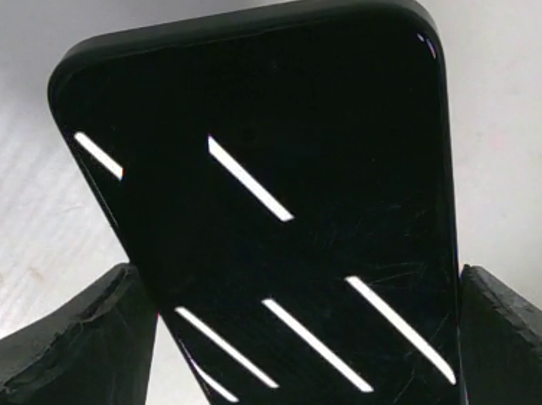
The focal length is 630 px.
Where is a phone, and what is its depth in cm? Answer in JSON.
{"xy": [252, 119], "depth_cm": 10.7}
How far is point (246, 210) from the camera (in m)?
0.118
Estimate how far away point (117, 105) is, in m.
0.106
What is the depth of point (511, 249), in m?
0.257
